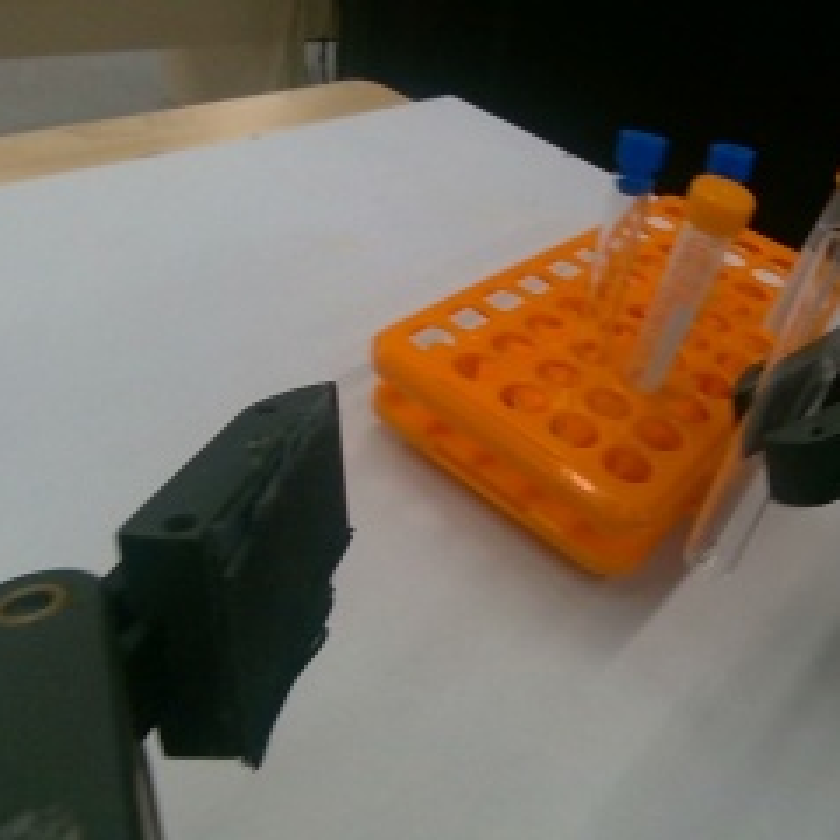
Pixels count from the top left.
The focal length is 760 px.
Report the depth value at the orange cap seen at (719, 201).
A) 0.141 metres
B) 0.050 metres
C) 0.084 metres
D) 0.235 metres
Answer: D
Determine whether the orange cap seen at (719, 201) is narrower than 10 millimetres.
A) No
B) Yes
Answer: A
